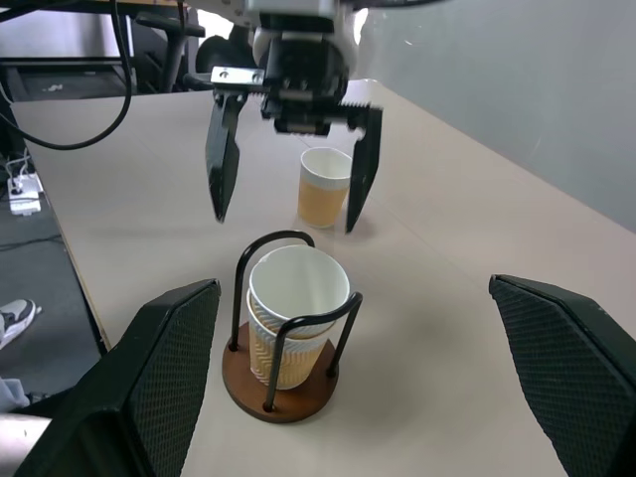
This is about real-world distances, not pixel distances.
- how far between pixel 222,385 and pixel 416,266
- 26.8 centimetres
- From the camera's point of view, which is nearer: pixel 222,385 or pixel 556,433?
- Pixel 556,433
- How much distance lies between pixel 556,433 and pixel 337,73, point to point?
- 21.1 centimetres
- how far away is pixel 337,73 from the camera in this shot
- 23.3 centimetres
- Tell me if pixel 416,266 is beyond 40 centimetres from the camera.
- Yes
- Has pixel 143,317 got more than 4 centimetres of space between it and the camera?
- Yes
